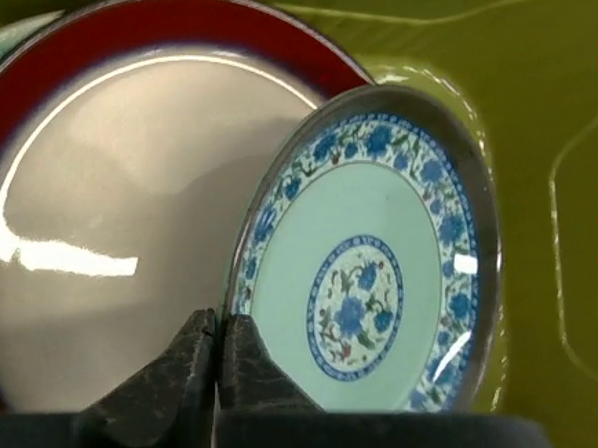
Q: From this vantage point, how far off is the small blue-patterned teal plate at [365, 275]? A rough figure will do.
A: 0.20 meters
Q: Is the small blue-patterned teal plate at [365, 275] to your left, gripper-wise? Yes or no?
A: no
